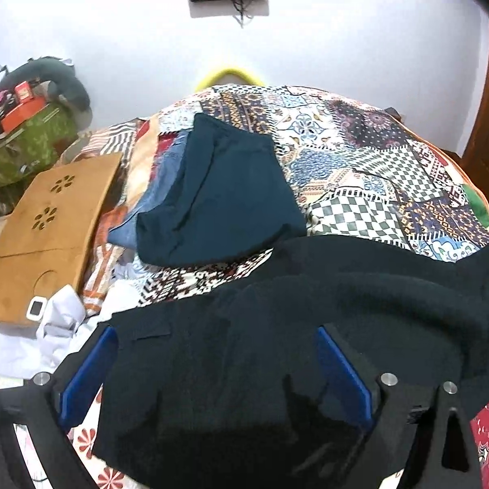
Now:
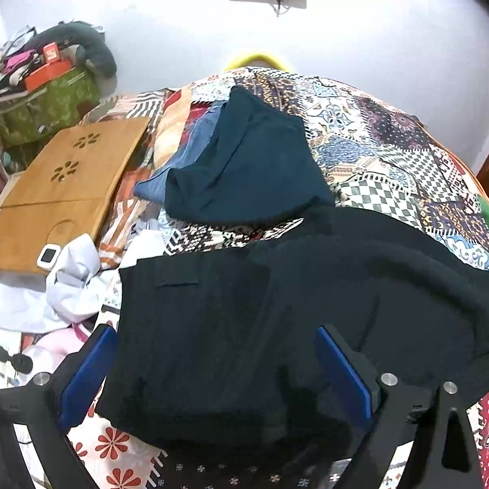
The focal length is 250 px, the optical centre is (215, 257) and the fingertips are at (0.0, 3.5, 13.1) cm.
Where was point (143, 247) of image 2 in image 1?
[117, 298]
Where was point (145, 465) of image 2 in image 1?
out of view
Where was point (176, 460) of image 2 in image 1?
out of view
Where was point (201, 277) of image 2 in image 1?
[172, 327]
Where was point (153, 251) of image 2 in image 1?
[127, 302]
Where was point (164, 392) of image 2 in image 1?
[152, 429]
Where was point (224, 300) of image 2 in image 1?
[196, 349]
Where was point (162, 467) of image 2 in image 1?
out of view
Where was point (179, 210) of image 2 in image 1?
[150, 256]
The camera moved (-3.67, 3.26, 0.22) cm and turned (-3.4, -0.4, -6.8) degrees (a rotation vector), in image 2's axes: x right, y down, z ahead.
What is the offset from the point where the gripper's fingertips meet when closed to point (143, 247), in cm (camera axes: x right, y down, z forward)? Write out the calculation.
Match in image 1: (117, 298)
Lens distortion: too large to triangulate
Depth ≈ 30.3 cm
Right of the camera ≈ -9.0 cm
Down from the camera ≈ -1.3 cm
From the fingertips = (right, down, depth) − fingertips = (-9.0, -1.3, 30.3) − (0.0, 3.5, 13.1) = (-9.0, -4.8, 17.2) cm
Is that point where the fingertips would close? no
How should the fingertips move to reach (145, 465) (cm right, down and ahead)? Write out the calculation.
Match in image 1: out of view, so can't triangulate
Depth ≈ 14.3 cm
Right of the camera ≈ -5.7 cm
Down from the camera ≈ 16.9 cm
From the fingertips = (right, down, depth) − fingertips = (-5.7, 16.9, 14.3) − (0.0, 3.5, 13.1) = (-5.7, 13.4, 1.2) cm
Is that point where the fingertips would close? no
